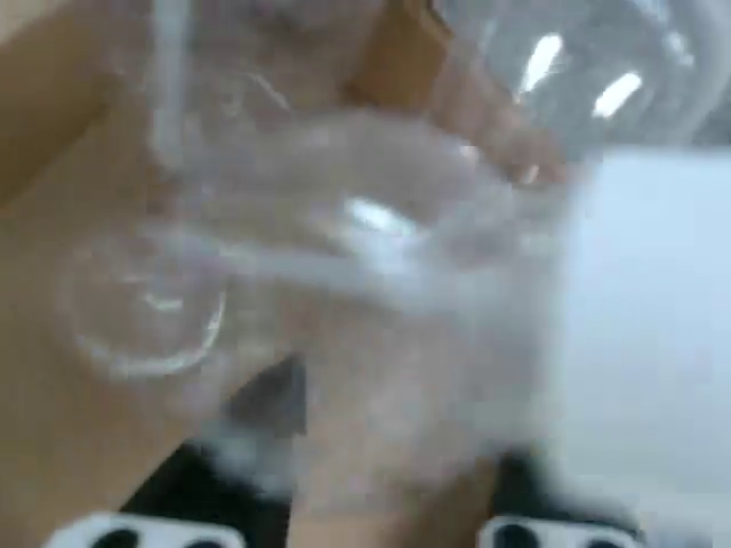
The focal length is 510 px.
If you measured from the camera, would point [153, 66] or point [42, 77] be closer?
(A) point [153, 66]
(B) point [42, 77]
(B)
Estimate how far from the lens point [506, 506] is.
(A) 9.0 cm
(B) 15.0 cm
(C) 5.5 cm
(A)
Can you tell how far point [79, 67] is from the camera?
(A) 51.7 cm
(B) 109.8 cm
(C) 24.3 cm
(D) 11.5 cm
(D)
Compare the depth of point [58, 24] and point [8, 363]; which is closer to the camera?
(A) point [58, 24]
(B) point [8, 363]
(A)
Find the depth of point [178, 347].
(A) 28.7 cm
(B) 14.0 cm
(B)
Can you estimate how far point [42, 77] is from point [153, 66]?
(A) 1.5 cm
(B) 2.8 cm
(B)
